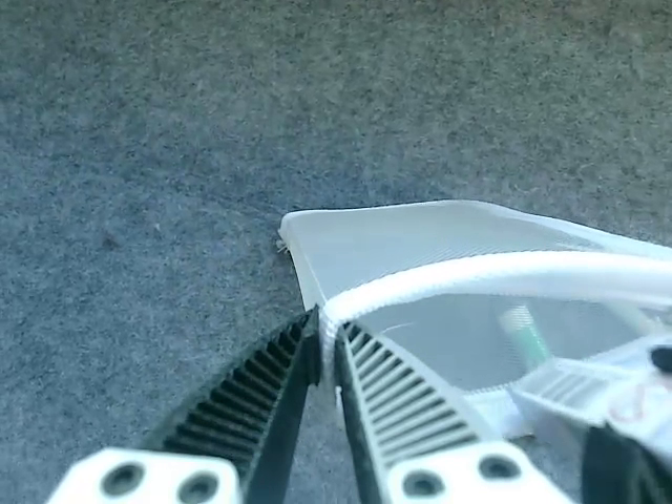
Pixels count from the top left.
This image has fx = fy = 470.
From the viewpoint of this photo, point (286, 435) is 9.9 centimeters away.
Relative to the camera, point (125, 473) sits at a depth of 7.4 centimeters.
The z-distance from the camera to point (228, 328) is 30.6 centimeters.
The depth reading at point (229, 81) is 36.1 centimeters.
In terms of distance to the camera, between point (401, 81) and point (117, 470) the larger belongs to point (401, 81).
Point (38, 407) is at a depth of 29.6 centimeters.
